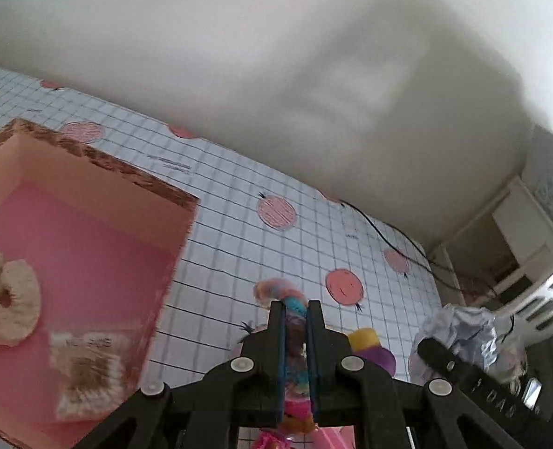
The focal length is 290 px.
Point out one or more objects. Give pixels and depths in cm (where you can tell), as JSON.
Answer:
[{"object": "rainbow-coloured band", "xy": [293, 302]}, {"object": "purple-and-yellow toy", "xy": [370, 346], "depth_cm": 28.4}, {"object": "grid-print tablecloth", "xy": [246, 214], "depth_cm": 38.1}]

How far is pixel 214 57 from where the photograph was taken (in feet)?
1.390

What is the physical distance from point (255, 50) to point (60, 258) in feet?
1.386

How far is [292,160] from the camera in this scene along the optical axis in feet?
1.927

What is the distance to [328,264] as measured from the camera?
396mm

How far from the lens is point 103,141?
1.101ft

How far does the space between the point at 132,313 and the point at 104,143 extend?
0.805 feet

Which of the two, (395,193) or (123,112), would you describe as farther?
(395,193)

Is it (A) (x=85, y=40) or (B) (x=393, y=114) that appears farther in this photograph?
(B) (x=393, y=114)

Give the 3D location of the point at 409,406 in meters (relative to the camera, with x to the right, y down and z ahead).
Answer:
(0.035, 0.049, 0.060)

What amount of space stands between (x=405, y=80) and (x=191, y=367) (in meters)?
0.576

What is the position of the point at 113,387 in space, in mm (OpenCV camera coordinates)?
(-130, 125, 171)

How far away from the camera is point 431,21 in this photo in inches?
14.72

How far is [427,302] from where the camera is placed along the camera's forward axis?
1.509 ft

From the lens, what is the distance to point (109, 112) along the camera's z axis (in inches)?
14.77

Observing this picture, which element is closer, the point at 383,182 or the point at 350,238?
the point at 350,238

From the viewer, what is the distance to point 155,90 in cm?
44.8

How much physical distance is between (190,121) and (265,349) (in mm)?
503
